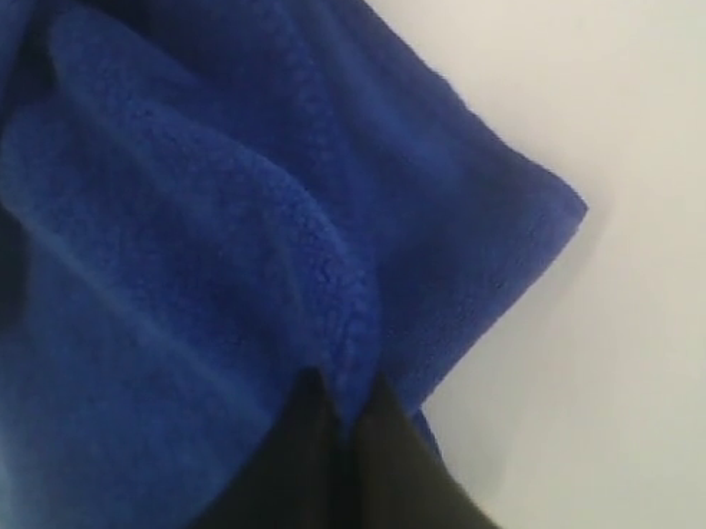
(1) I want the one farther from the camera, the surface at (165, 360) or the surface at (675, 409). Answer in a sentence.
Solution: The surface at (675, 409) is further.
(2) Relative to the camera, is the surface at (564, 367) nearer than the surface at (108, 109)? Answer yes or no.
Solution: No
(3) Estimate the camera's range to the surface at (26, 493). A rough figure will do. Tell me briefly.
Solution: Looks like 17 centimetres.
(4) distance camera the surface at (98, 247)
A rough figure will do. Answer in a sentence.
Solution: That's 16 centimetres.
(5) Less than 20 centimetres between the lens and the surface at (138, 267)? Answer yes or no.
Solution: Yes
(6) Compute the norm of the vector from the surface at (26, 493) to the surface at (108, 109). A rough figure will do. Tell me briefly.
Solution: Around 9 centimetres, point to point.
